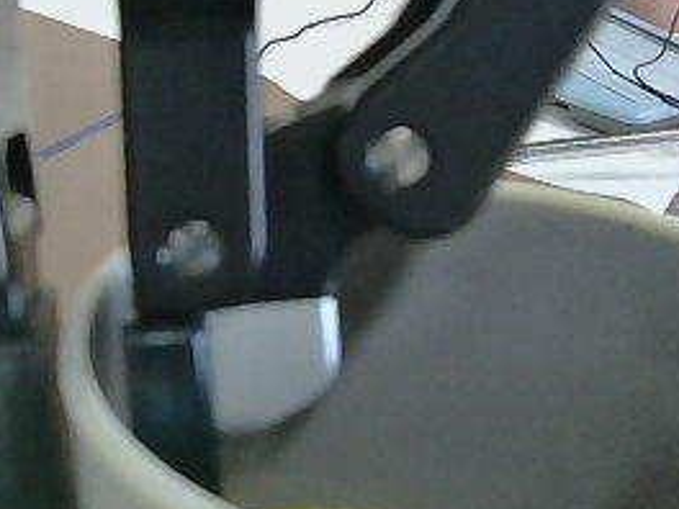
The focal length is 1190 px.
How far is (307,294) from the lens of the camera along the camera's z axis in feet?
0.362

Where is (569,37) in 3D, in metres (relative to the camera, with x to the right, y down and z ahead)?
(0.020, -0.019, 0.104)

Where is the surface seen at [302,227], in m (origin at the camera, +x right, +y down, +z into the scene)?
(-0.003, -0.003, 0.109)

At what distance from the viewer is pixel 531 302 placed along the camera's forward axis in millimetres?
154

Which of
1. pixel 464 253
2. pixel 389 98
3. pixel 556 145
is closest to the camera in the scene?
pixel 389 98

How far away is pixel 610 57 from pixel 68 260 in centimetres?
74.4

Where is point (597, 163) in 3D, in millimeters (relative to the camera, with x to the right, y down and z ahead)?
(227, -81, 1054)

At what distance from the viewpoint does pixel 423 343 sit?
0.158 m

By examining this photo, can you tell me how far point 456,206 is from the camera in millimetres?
108

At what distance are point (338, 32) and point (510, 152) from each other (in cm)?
121.2

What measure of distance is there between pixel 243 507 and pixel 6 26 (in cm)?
7.7

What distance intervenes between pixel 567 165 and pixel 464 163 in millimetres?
957

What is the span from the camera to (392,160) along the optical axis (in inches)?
4.20

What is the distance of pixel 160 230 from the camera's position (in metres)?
0.106

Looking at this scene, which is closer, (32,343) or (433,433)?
(32,343)

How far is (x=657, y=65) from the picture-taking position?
48.25 inches

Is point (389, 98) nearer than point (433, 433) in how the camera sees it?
Yes

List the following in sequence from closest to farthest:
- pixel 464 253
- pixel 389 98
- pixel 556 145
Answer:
pixel 389 98, pixel 464 253, pixel 556 145

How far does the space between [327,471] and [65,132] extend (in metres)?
0.666

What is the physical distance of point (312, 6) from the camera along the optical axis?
1.350 meters

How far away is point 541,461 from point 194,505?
0.078 meters

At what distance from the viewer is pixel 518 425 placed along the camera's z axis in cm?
15.8
